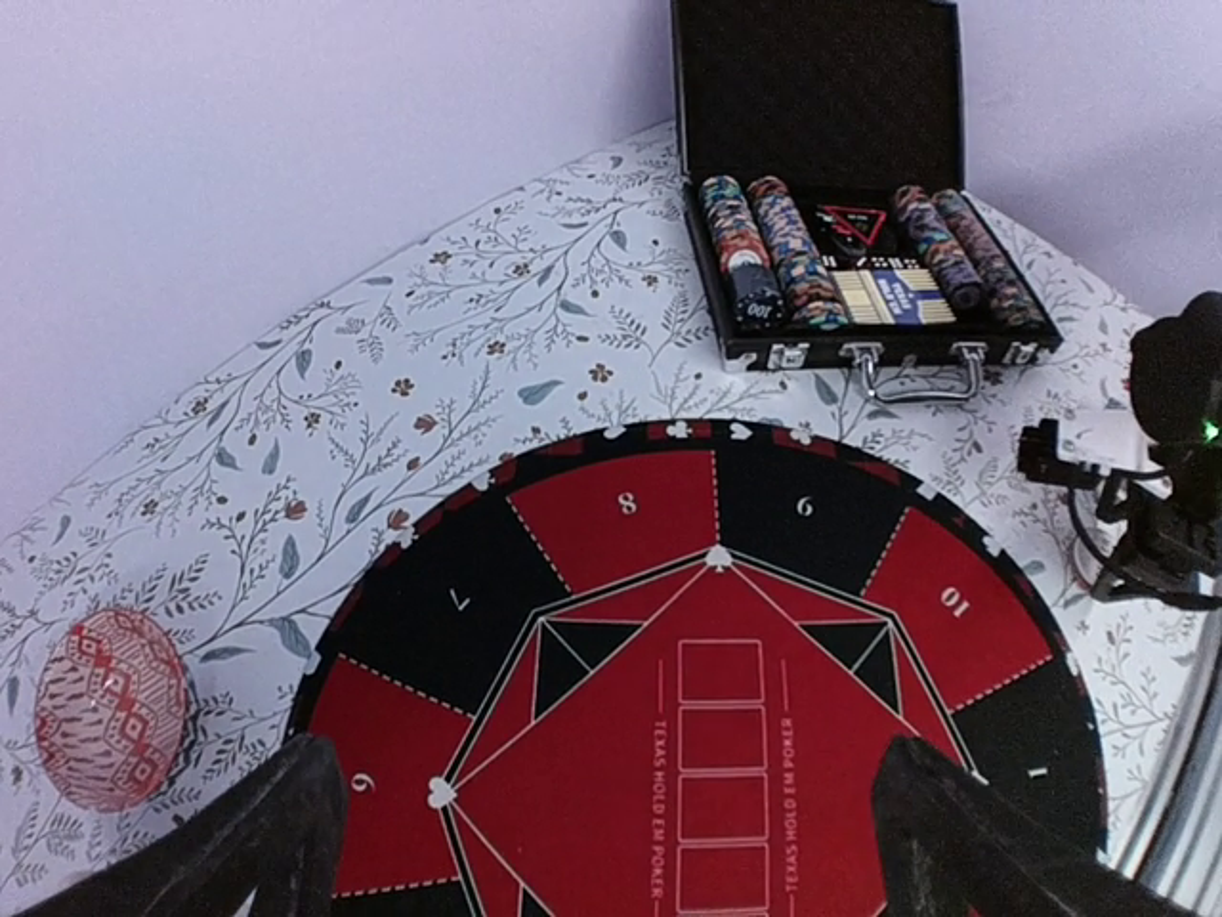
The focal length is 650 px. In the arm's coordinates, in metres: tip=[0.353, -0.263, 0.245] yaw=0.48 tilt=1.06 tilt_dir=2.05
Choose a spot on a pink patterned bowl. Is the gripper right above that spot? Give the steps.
Pink patterned bowl: pixel (111, 692)
Where the gripper would land: (604, 830)
Offset right in the image ≈ -0.299 m
Offset up in the image ≈ 0.040 m
Image right, in the arm's axes = (cos(yaw), sin(yaw)) = (cos(0.48), sin(0.48)) = (0.887, 0.462)
Image up, in the arm's axes = (-sin(yaw), cos(yaw)) = (-0.462, 0.887)
Move = offset right × image right + offset up × image up = -0.299 × (0.887, 0.462) + 0.040 × (-0.462, 0.887) = (-0.284, -0.103) m
New position = tip + move = (0.353, -0.263) + (-0.284, -0.103) = (0.069, -0.366) m
Length of the move = √((-0.284)² + (-0.103)²) = 0.302 m
Lined up (within 0.02 m)? 0.302 ≥ 0.02, so no
